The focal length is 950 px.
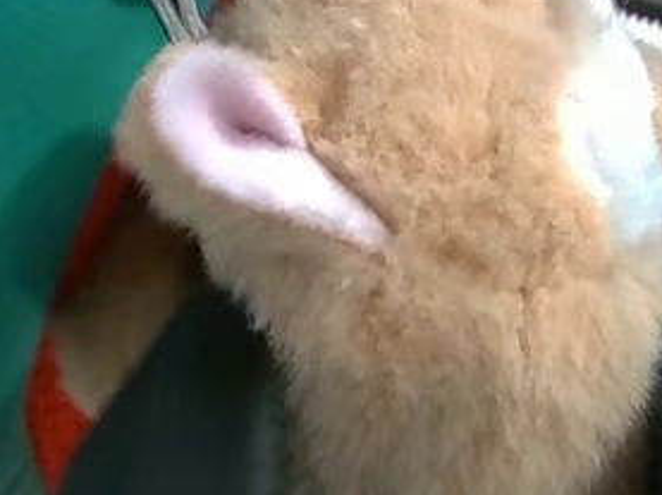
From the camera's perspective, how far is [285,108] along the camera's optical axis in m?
0.07

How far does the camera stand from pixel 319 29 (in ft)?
0.24

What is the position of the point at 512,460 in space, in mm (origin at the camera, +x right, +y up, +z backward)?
(12, -14, -63)

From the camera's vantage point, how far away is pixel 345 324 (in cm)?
6.4

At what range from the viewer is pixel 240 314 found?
2.77 inches

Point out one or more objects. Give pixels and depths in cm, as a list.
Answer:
- plush toy [433, 412]: 6.3 cm

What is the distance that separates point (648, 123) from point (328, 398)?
0.03 metres

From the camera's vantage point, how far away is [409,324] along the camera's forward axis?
6.3cm

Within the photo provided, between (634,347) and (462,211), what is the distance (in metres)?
0.01

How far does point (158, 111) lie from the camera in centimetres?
6.7

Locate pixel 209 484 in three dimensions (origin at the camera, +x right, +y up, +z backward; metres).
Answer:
(-0.007, -0.014, -0.059)

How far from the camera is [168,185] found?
0.07 m

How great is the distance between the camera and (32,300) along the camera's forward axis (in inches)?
3.60
